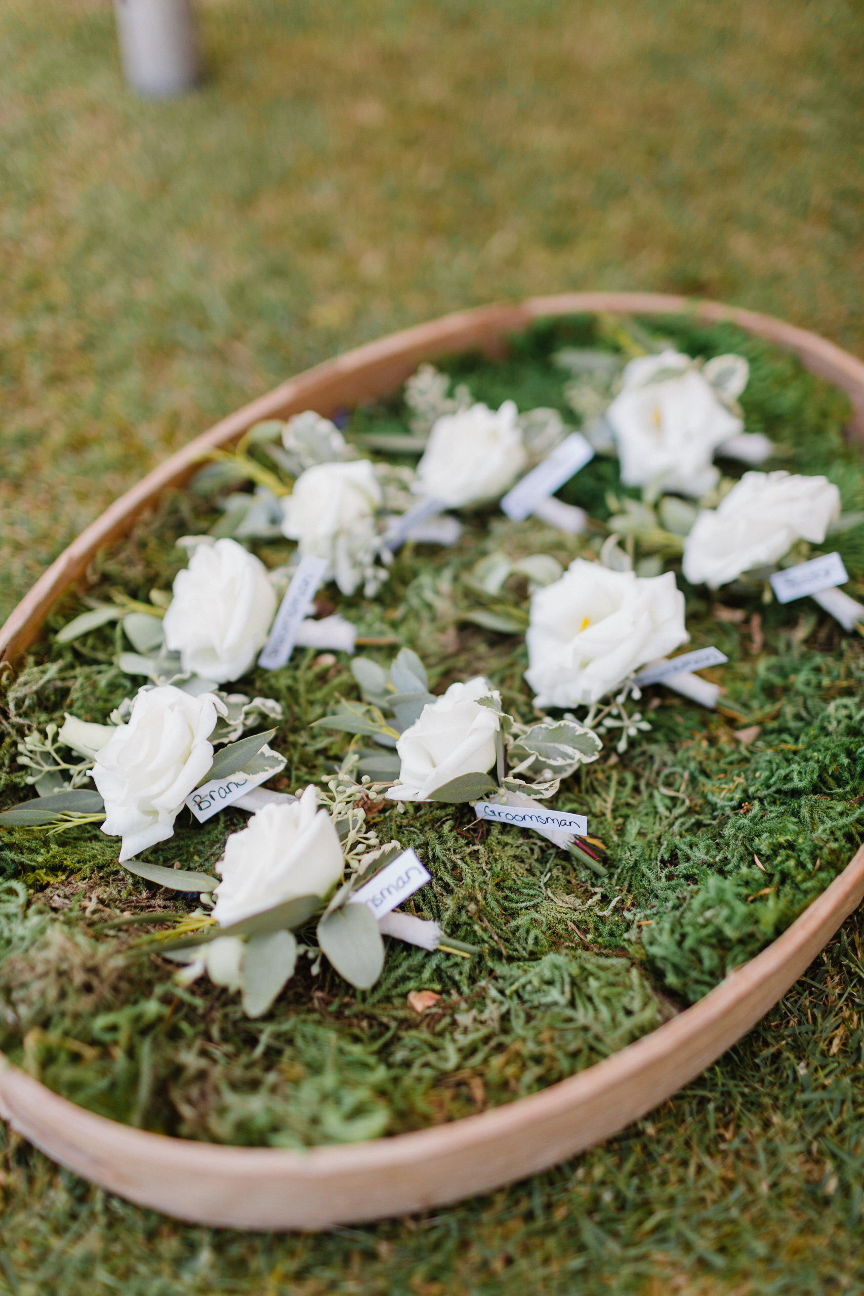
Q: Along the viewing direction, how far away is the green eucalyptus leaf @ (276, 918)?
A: About 29.3 cm.
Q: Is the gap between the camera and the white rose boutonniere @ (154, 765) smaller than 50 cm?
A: Yes.
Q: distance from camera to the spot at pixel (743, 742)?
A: About 37.2 cm.
